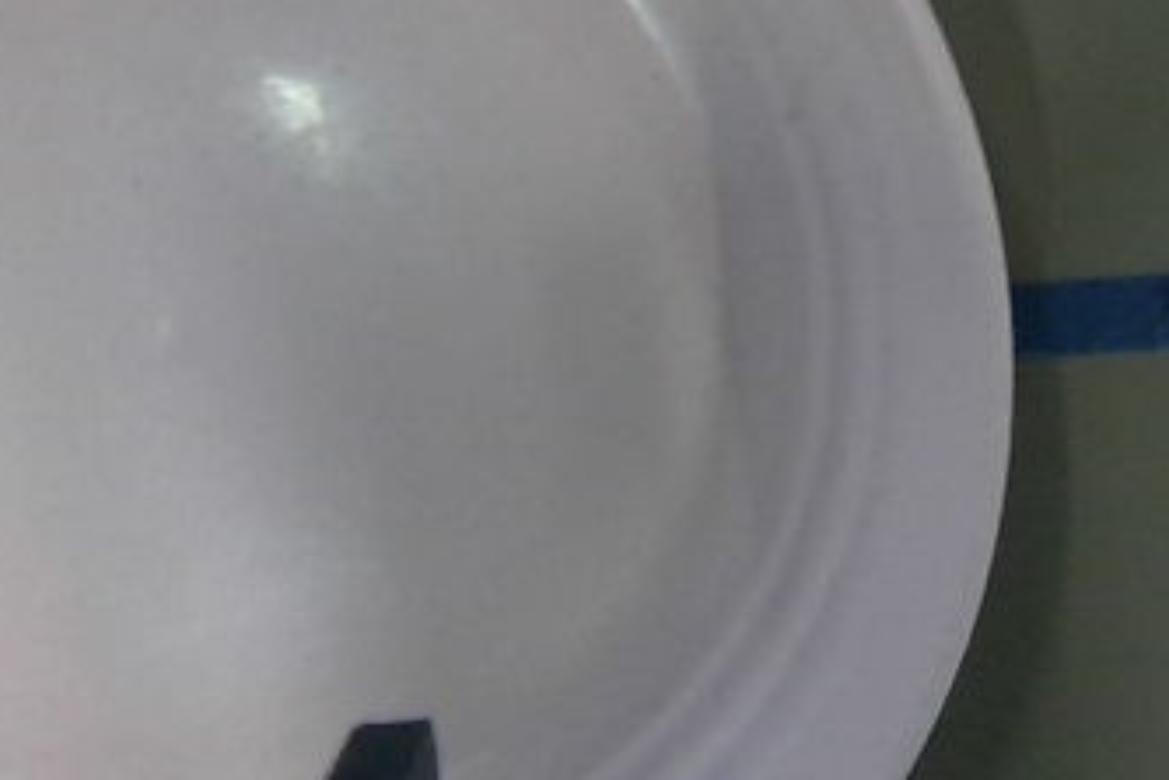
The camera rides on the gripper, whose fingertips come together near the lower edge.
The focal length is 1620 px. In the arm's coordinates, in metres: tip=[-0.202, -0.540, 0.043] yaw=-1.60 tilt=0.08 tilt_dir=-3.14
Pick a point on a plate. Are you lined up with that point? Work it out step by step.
Plate: pixel (334, 225)
Spot straight below the gripper: (901, 594)
Error right in the image: about -0.069 m
Error up in the image: about 0.044 m
Image right, in the arm's axes = (cos(yaw), sin(yaw)) = (cos(-1.60), sin(-1.60)) = (-0.029, -1.000)
Image up, in the arm's axes = (-sin(yaw), cos(yaw)) = (1.000, -0.029)
Move = error right * image right + error up * image up = -0.069 * (-0.029, -1.000) + 0.044 * (1.000, -0.029) = (0.046, 0.068) m
Target = tip + move = (-0.202, -0.540) + (0.046, 0.068) = (-0.156, -0.472) m
Distance to move = sqrt(0.046^2 + 0.068^2) = 0.082 m
Lined up (within 0.02 m)? 0.082 >= 0.02, so no
